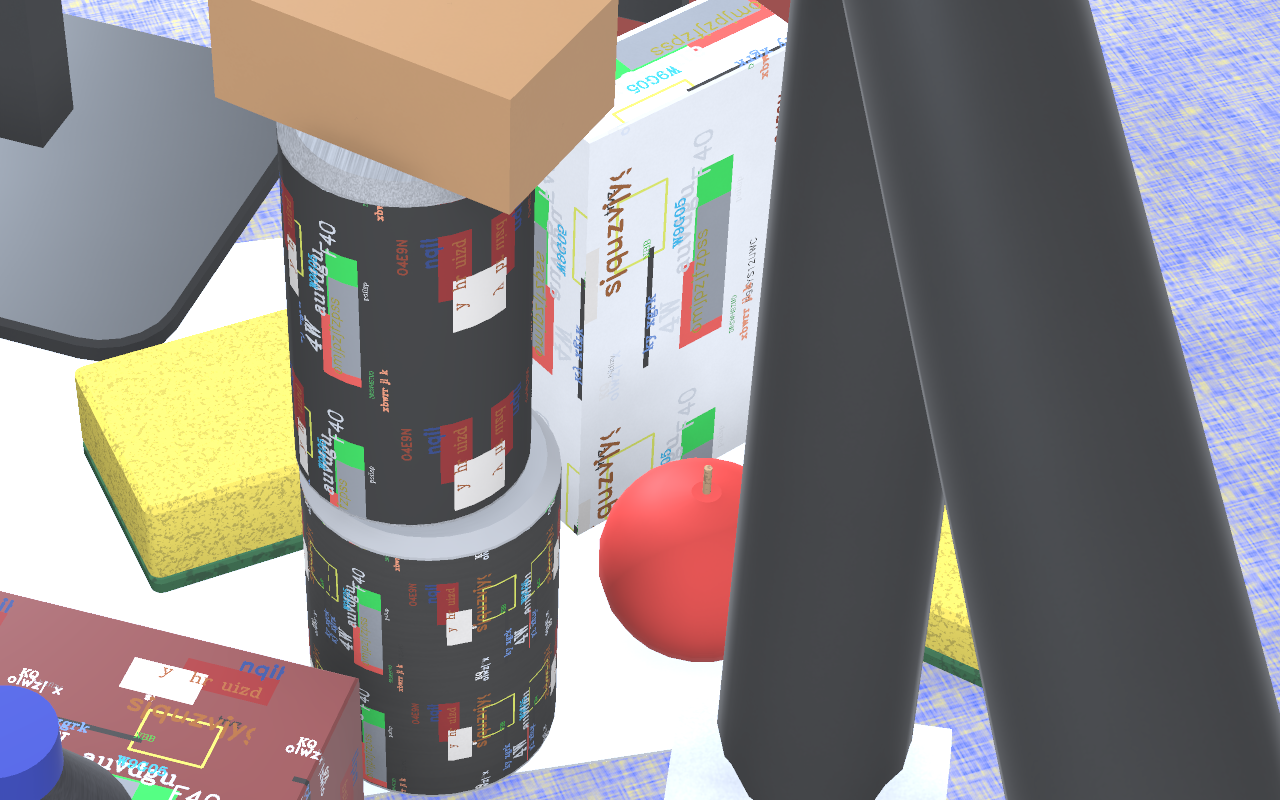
- What's the depth of the can at column 443, row 630 in this frame?
- The depth is 85.7 centimetres.
- Can you tell how far the box at column 658, row 254 is from the camera?
- The box at column 658, row 254 sits about 93.4 centimetres away.
- farther from camera: the point at column 740, row 402 than the point at column 70, row 610?
- yes
- For this image, determine the depth of the point at column 80, row 169.
- Maybe 110.5 centimetres.
- Tell me the distance from the camera to the point at column 1085, row 121.
- It's roughly 53.1 centimetres from the lens.
